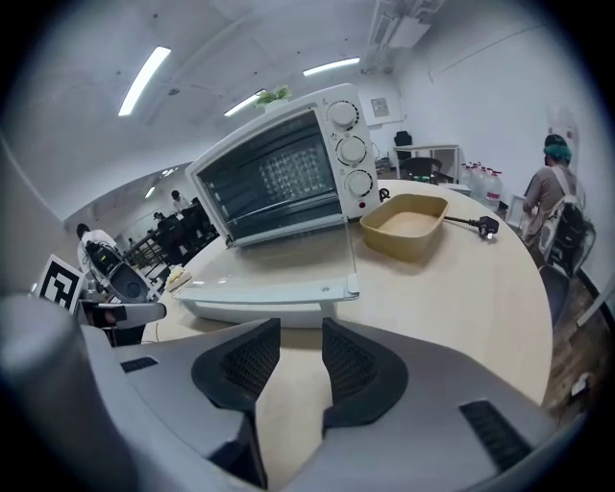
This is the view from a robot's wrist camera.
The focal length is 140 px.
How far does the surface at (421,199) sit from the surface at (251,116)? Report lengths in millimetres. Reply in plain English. Taking depth into account, the surface at (251,116) and the surface at (421,199) are 5246 millimetres apart.
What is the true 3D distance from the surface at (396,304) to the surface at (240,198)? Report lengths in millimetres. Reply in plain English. The surface at (396,304) and the surface at (240,198) sit about 498 millimetres from each other.
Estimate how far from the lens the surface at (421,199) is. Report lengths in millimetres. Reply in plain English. The surface at (421,199) is at a depth of 241 millimetres.
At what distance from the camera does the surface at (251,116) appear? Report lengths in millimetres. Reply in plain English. The camera is separated from the surface at (251,116) by 3338 millimetres.
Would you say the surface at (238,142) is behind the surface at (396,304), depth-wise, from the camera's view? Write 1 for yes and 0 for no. 1
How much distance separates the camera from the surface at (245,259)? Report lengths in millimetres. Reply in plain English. The distance between the lens and the surface at (245,259) is 350 millimetres.
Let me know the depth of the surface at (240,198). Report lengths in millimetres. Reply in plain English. Relative to the camera, the surface at (240,198) sits at a depth of 450 millimetres.
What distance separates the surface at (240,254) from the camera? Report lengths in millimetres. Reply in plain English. The surface at (240,254) has a depth from the camera of 390 millimetres.
